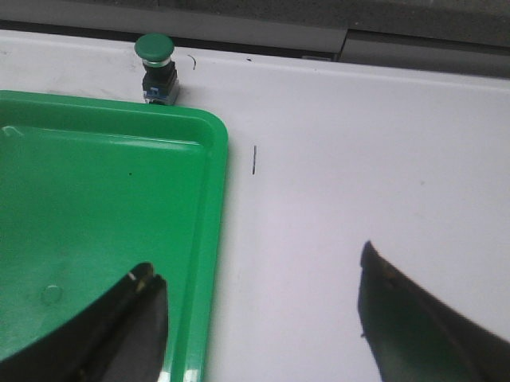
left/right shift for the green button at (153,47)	left 10.2 cm
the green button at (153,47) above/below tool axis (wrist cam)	up 5.9 cm
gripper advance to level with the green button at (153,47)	30.8 cm
